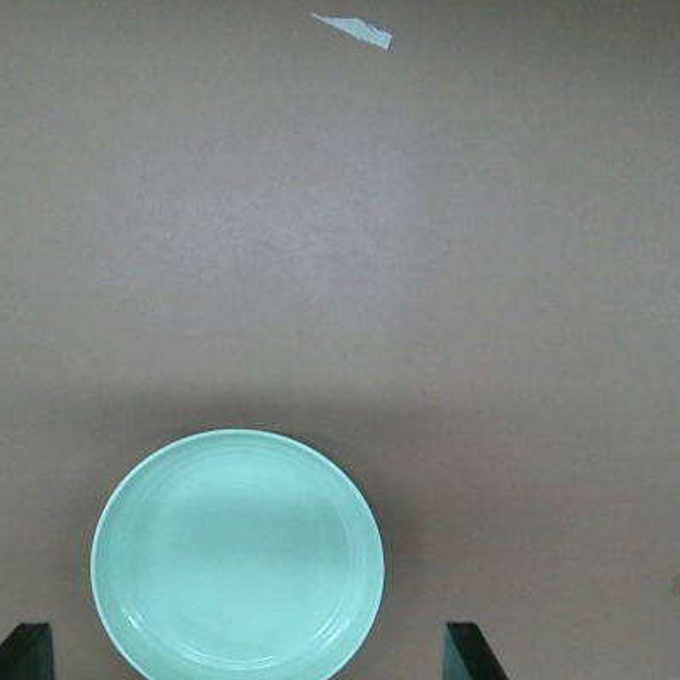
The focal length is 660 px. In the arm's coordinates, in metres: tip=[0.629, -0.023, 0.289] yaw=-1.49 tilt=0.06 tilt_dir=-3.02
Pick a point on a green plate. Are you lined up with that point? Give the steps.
Green plate: pixel (239, 563)
Going straight down, the gripper lands at: (275, 414)
Gap right in the picture ≈ -0.028 m
Gap up in the picture ≈ -0.106 m
Picture right, in the arm's axes = (cos(yaw), sin(yaw)) = (cos(-1.49), sin(-1.49)) = (0.081, -0.997)
Picture up, in the arm's axes = (-sin(yaw), cos(yaw)) = (0.997, 0.081)
Move = gap right · picture right + gap up · picture up = -0.028 · (0.081, -0.997) + (-0.106) · (0.997, 0.081) = (-0.108, 0.019) m
New position = tip + move = (0.629, -0.023) + (-0.108, 0.019) = (0.521, -0.004) m
Length of the move = √((-0.108)² + 0.019²) = 0.110 m
Lined up (within 0.02 m)? 0.110 ≥ 0.02, so no
